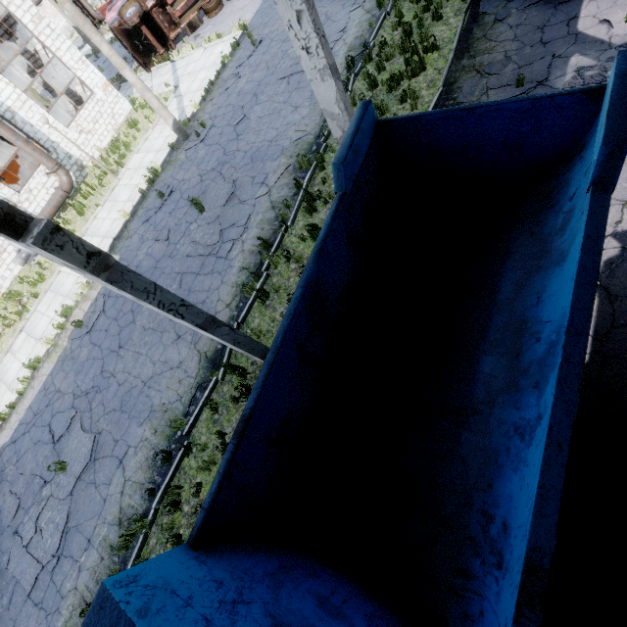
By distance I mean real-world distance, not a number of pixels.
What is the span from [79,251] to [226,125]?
476 inches

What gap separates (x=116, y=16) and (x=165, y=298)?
980 inches

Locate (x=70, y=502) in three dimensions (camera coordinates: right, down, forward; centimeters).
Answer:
(-642, 497, 827)

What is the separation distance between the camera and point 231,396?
7.19 m

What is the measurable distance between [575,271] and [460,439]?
2.01 m

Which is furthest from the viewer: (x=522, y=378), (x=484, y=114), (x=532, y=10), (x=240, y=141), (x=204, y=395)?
(x=240, y=141)

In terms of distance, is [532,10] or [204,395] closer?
[204,395]

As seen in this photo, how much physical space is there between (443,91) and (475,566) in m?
10.1

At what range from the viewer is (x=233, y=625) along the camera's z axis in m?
2.44

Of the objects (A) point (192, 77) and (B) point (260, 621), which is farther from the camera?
(A) point (192, 77)

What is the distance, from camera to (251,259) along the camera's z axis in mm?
8898

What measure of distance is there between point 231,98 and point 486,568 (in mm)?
17097

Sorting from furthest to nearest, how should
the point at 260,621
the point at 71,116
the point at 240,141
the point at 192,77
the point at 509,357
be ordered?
the point at 71,116 > the point at 192,77 > the point at 240,141 > the point at 509,357 > the point at 260,621

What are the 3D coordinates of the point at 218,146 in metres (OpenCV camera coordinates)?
(-3.82, -6.75, 12.66)

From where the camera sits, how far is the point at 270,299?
26.4 feet

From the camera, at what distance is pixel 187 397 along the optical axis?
26.0ft

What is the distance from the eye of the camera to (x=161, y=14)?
63.6ft

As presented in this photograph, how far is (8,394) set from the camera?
1198 cm

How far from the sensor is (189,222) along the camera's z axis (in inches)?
444

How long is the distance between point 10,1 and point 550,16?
74.7 feet

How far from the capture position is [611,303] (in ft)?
16.0

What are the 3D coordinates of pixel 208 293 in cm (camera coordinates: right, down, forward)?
(-310, -59, 923)

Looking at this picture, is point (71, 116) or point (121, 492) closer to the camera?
point (121, 492)
